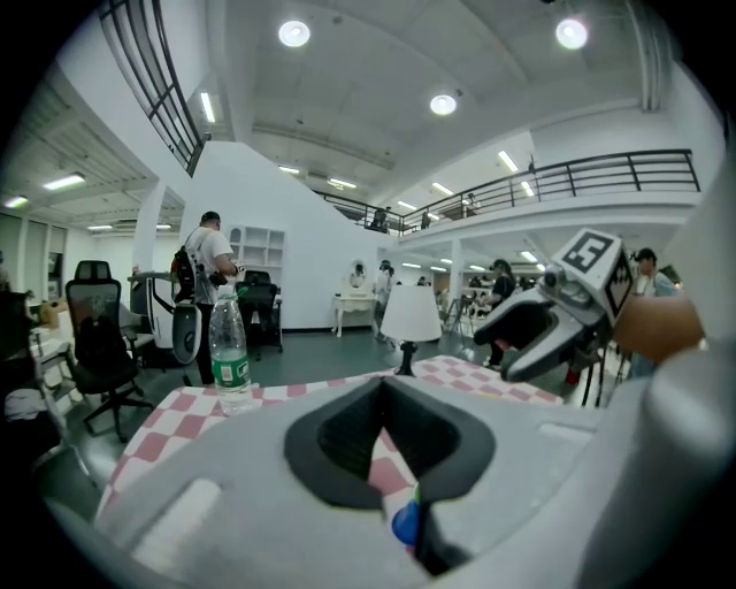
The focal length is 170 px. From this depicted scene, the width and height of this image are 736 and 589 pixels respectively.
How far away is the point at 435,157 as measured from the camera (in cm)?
399.8

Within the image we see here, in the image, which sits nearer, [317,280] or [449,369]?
[449,369]

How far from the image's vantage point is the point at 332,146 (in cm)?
443.9

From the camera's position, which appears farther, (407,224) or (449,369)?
(407,224)

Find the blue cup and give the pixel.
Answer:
(405,526)

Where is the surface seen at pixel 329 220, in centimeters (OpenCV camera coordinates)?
(-87.5, -135.3, 302.0)

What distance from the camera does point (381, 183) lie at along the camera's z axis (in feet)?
20.576

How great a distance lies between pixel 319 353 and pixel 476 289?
126.46 inches

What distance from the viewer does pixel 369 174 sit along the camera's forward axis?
19.672 feet

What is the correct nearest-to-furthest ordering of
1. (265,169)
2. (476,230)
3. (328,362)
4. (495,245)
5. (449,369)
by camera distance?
(449,369) < (328,362) < (265,169) < (476,230) < (495,245)

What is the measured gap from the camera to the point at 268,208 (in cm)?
240.4

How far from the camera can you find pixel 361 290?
3491mm

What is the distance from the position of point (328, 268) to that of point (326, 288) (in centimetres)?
36.4

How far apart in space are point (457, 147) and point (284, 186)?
13.631 feet

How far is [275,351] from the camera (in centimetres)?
207.8

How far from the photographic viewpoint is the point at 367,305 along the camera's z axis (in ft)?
10.576

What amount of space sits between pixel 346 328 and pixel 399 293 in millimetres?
3011

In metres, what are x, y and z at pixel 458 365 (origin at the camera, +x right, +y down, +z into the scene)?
(0.376, 0.334, 0.723)
